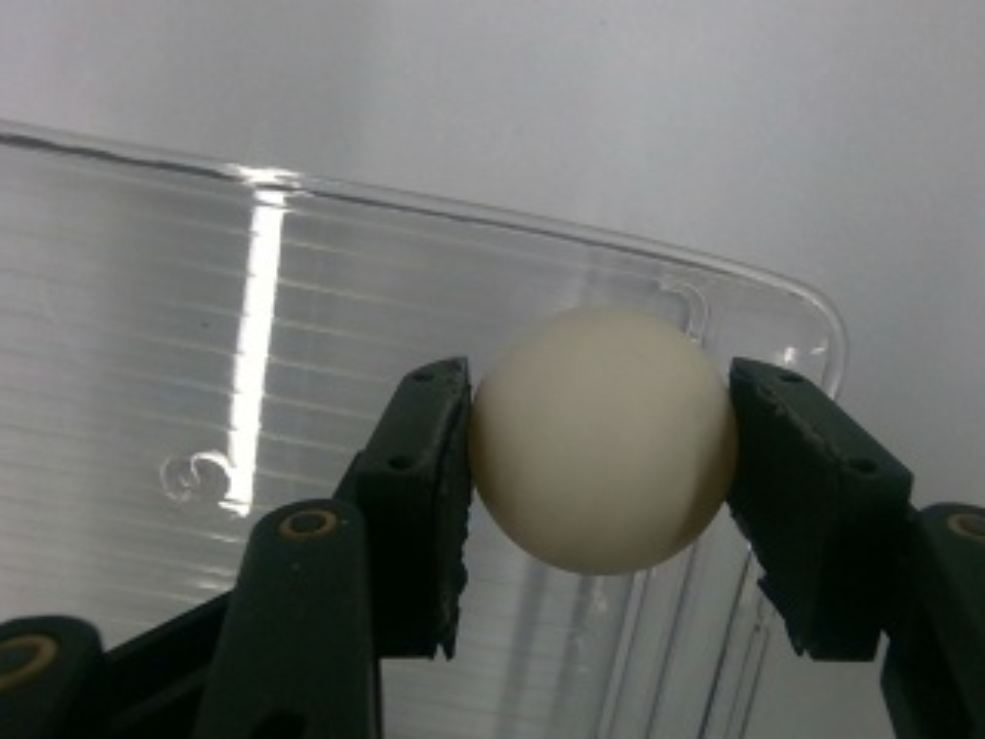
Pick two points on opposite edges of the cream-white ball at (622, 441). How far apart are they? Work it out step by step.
Physical size ≈ 3.4 cm
Opposite edges: (472, 441), (737, 441)
Apparent size = 737 - 472 = 265 px
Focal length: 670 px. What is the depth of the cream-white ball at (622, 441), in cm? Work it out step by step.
Depth = focal length · physical size / apparent size = 670 · 3.4 / 265 = 8.6 cm
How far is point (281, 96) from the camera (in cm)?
16.9
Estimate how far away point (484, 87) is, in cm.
17.0
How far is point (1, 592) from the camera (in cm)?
19.5
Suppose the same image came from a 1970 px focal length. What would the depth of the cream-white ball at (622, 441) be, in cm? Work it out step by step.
Depth = focal length · physical size / apparent size = 1970 · 3.4 / 265 = 25.3 cm
